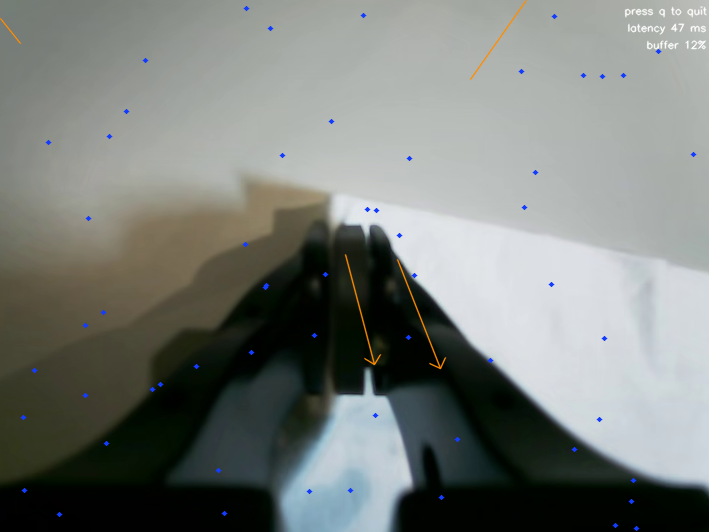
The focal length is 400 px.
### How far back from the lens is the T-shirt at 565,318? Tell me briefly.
Somewhere near 161 mm.

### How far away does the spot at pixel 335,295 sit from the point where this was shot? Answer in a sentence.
The spot at pixel 335,295 sits about 96 mm away.

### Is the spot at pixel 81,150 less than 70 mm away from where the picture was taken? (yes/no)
no

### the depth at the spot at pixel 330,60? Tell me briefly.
About 124 mm from the camera.

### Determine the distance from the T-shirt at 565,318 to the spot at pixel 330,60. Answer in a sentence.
My estimate is 129 mm.

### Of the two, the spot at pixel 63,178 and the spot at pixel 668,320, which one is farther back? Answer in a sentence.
The spot at pixel 668,320 lies farther out.

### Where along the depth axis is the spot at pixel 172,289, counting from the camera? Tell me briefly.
Estimated at 104 mm.

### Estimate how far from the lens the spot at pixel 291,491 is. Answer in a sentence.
The depth is 114 mm.

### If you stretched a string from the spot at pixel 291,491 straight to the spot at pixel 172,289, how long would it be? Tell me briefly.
66 mm or so.

